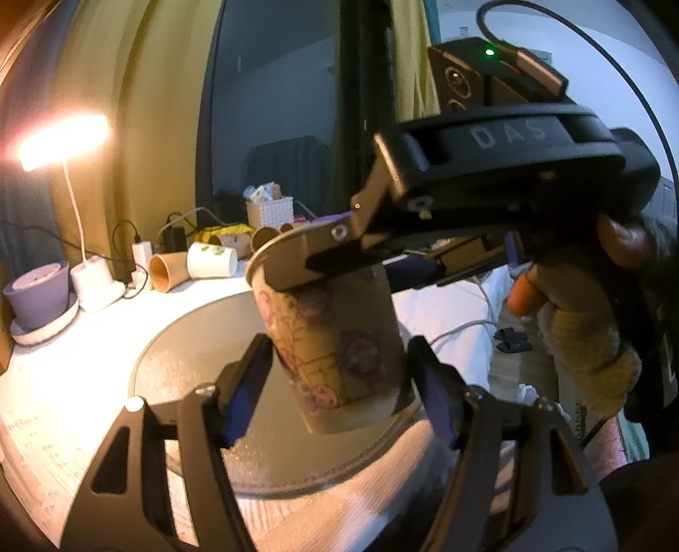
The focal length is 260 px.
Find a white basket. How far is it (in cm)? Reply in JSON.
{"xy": [270, 213], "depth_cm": 59.8}
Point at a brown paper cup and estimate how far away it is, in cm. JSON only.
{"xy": [168, 271], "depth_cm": 37.4}
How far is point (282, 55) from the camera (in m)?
0.676
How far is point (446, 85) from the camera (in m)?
0.102
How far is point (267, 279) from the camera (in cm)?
9.9
